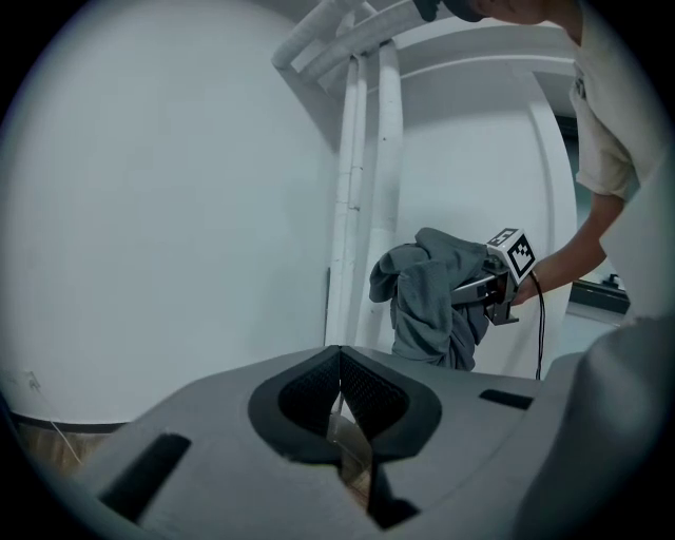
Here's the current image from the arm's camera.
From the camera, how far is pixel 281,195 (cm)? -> About 69.4 centimeters.
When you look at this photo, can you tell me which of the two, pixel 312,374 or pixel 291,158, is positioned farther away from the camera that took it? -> It's pixel 291,158.
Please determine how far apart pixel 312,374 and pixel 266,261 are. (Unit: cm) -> I get 72.2 centimeters.
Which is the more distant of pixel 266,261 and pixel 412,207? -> Probably pixel 266,261.
